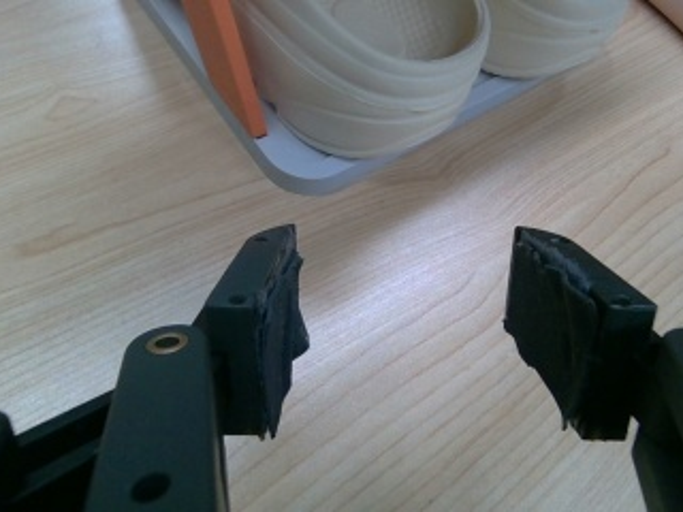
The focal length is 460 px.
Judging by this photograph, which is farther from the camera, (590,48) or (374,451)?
(590,48)

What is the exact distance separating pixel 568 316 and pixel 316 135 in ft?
0.442

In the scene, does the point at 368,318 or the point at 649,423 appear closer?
the point at 649,423

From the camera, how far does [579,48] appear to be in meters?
0.218

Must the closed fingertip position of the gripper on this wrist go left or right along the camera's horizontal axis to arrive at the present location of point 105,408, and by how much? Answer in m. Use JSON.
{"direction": "left", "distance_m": 0.050}

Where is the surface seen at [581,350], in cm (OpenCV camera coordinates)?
(4.0, 1.6, 7.5)

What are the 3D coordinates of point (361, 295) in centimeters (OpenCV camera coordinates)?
(0.8, 1.6, 18.4)

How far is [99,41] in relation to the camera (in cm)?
21.8

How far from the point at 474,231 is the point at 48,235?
17.2 centimetres

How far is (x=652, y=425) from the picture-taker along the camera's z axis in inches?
2.67

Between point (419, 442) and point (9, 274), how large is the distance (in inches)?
6.15

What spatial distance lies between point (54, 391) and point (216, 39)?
136mm

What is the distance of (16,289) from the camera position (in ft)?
0.535

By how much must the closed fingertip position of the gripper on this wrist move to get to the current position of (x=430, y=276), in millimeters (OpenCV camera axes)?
(23, 2, 81)

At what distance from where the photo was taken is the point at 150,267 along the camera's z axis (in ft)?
0.573

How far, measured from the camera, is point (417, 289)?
0.189 meters

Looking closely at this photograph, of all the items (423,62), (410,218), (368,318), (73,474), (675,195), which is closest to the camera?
(73,474)

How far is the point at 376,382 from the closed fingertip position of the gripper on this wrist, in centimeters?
7.0

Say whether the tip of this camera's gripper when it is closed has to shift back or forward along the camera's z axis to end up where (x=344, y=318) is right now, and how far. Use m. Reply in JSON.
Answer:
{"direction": "forward", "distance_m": 0.066}

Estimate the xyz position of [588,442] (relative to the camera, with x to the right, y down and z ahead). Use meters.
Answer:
(0.094, 0.071, 0.173)

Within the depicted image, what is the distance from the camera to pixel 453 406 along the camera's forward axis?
170mm

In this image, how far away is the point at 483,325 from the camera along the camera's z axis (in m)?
0.187

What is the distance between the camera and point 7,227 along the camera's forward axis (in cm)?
17.2

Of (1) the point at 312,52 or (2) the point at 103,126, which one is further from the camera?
(2) the point at 103,126

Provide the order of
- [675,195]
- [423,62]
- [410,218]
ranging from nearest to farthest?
[423,62] → [410,218] → [675,195]

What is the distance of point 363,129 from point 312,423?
4.31 inches

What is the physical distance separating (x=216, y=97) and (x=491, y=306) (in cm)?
14.9
